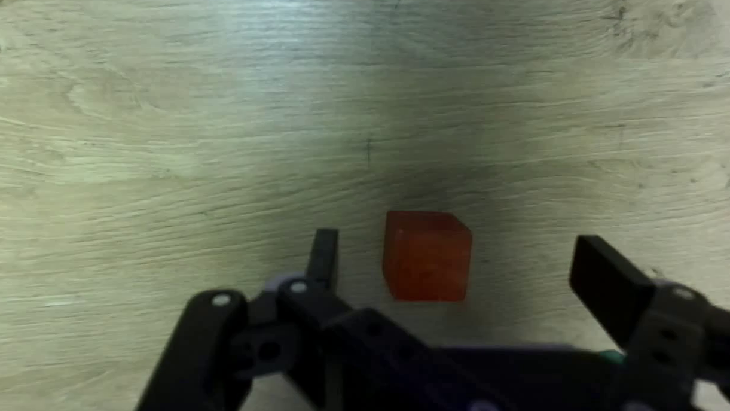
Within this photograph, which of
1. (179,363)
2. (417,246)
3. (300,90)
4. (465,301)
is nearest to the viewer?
(179,363)

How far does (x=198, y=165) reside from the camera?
242mm

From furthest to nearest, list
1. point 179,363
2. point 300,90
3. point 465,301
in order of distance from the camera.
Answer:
point 465,301, point 300,90, point 179,363

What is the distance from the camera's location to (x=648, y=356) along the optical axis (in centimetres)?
8.5

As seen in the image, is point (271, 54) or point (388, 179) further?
point (388, 179)

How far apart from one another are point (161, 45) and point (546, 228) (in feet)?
0.799

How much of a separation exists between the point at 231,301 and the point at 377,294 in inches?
6.73

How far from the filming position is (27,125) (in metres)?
0.228

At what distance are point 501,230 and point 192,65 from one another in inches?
7.88

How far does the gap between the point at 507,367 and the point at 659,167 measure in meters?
0.246

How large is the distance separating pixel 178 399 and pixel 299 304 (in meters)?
0.036

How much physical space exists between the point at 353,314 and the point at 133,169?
0.192 meters

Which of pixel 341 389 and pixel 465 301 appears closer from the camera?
pixel 341 389

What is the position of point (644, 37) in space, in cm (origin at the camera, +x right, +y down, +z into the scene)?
(16.2, -9.7, 25.6)

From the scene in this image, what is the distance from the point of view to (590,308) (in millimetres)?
148

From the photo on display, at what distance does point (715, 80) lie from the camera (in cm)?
26.7

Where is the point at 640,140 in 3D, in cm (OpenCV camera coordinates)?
(16.8, -4.0, 26.9)

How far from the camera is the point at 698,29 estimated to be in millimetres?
259

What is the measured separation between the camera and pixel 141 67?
8.99 inches

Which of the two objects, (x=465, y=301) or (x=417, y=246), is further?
(x=465, y=301)

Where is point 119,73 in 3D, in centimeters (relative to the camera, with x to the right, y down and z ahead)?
(-12.7, -6.8, 22.8)

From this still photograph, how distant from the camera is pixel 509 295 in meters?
0.280

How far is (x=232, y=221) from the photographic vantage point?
25.0 cm
